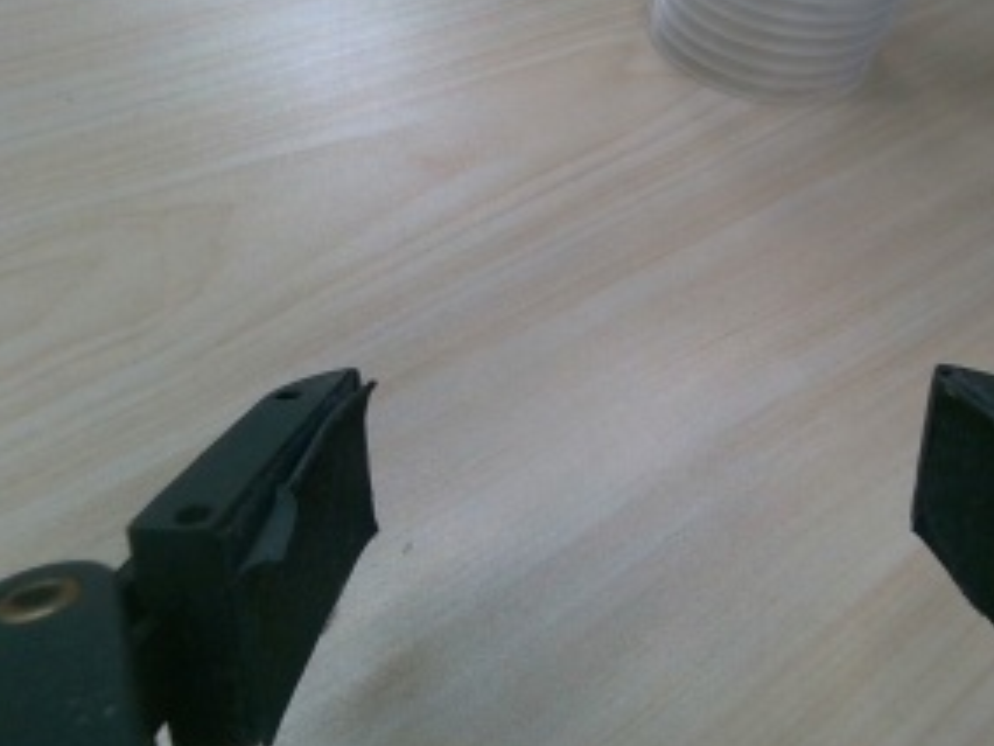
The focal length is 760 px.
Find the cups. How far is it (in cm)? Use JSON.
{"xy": [782, 12], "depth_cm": 19.6}
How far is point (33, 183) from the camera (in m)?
0.172
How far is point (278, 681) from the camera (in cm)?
6.9
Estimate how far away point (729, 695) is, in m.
0.128
